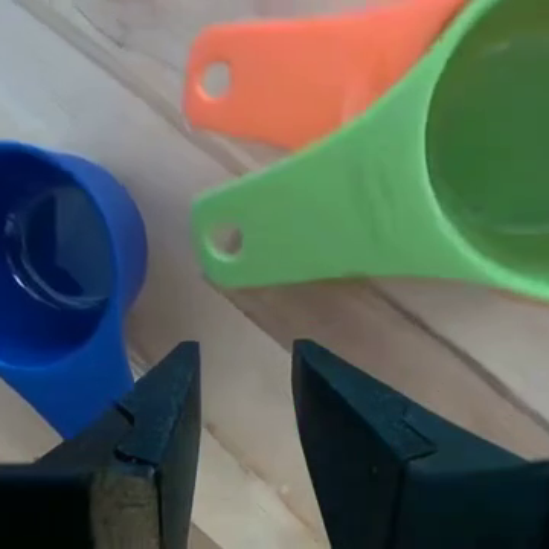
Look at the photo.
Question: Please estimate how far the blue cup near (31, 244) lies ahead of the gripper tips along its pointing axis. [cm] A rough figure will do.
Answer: 10

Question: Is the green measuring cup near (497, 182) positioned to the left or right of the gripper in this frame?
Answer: right

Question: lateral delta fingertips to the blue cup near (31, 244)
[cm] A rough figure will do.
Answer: left by 8

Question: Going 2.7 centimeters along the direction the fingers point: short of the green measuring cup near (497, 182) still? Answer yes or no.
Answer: yes

